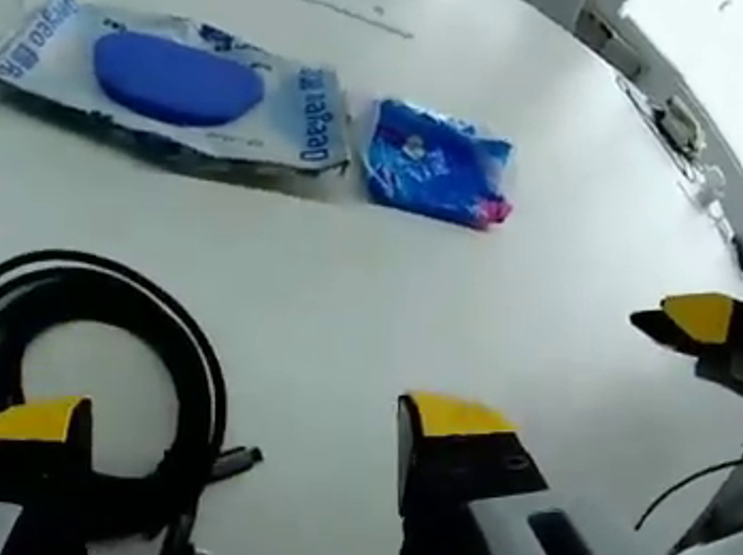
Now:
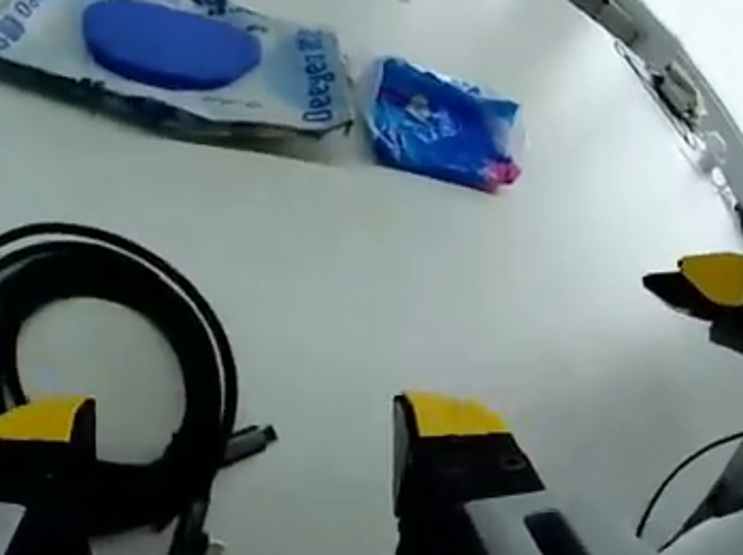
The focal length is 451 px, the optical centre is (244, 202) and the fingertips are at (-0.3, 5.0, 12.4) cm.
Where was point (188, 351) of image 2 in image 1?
[182, 375]
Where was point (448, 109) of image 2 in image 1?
[442, 148]
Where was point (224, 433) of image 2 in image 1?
[212, 453]
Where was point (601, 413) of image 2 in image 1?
[593, 443]
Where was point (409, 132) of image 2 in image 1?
[403, 171]
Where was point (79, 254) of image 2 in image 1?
[83, 279]
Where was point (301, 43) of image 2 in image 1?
[302, 82]
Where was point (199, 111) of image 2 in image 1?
[202, 147]
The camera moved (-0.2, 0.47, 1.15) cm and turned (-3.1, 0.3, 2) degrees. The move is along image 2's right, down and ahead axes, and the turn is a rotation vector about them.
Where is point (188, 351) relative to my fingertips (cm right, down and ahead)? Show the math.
Match in image 1: (182, 375)
Lens distortion: small
Corrected for the turn = (182, 375) rotated by (3.1, -0.3, -2) degrees = (186, 350)
Disparity in x = 186 − 188 = -2 px, too small to triangulate
Estimated depth ≈ 15.7 cm
Right of the camera ≈ -2.1 cm
Down from the camera ≈ 5.4 cm
Offset = (right, down, depth) − fingertips = (-2.1, 5.4, 15.7) − (-0.3, 5.0, 12.4) = (-1.8, 0.4, 3.3) cm
Between the fingers? no
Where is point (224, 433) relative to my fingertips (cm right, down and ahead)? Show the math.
Match in image 1: (212, 453)
Lens distortion: too large to triangulate
Estimated depth ≈ 14.0 cm
Right of the camera ≈ -0.7 cm
Down from the camera ≈ 7.9 cm
Offset = (right, down, depth) − fingertips = (-0.7, 7.9, 14.0) − (-0.3, 5.0, 12.4) = (-0.4, 2.9, 1.6) cm
Between the fingers? no
